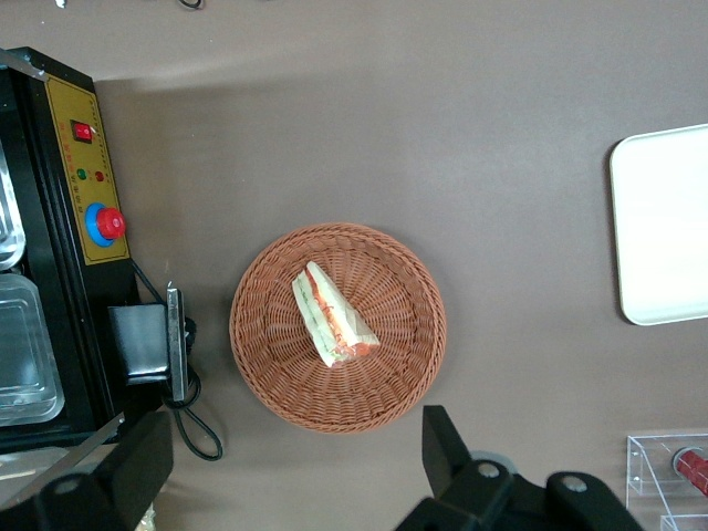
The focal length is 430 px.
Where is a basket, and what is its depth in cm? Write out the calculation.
Pixel: (267, 366)
Opposite edges: (235, 357), (440, 299)
Size in the image = sqrt((440 - 235)^2 + (357 - 299)^2) = 213 px
Real size: about 29.1 cm
Depth = focal length * real size / size in the image = 430 * 29.1 / 213 = 58.7 cm
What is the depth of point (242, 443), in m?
0.665
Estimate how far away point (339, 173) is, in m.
0.603
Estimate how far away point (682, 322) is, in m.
0.611
